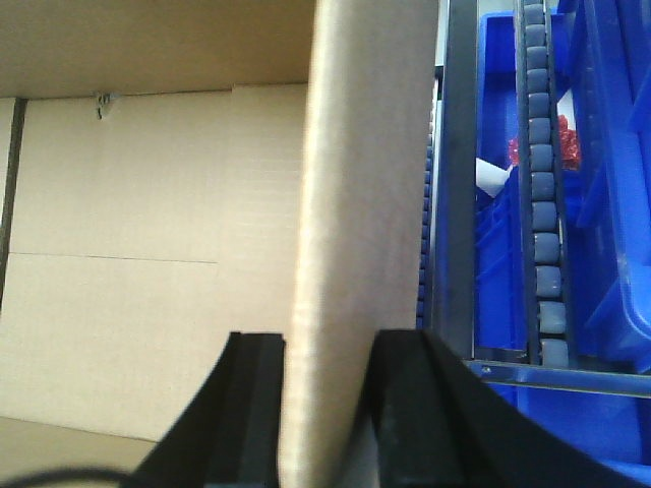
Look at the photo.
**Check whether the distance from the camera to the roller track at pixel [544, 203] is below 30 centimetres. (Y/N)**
N.

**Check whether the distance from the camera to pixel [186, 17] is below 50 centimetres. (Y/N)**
Y.

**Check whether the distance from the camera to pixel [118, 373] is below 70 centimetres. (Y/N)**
Y.

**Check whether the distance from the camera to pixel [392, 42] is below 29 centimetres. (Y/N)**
Y.

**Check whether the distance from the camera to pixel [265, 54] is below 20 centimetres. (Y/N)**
N.

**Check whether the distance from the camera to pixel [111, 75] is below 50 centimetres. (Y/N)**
Y.

